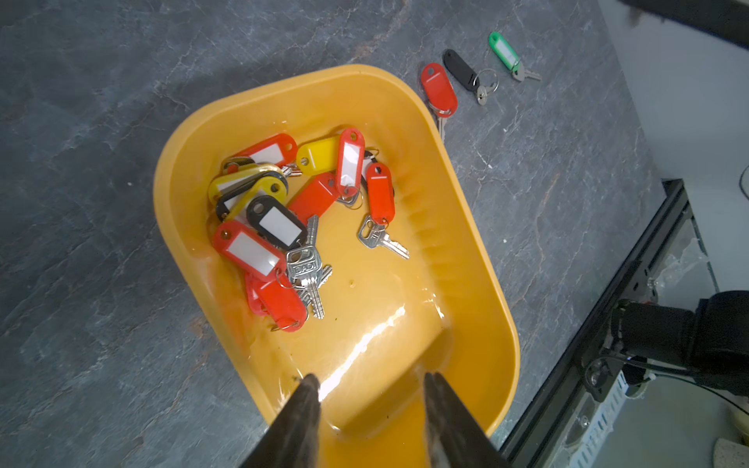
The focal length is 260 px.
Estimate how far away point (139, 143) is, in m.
0.166
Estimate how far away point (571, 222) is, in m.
0.337
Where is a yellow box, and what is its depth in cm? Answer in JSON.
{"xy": [417, 316], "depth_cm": 23.5}
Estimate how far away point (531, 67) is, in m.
0.324
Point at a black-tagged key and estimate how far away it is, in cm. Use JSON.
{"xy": [274, 221], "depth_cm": 17.2}
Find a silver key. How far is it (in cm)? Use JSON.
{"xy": [378, 238], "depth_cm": 22.1}
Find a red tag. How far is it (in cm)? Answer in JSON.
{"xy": [378, 172], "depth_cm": 22.1}
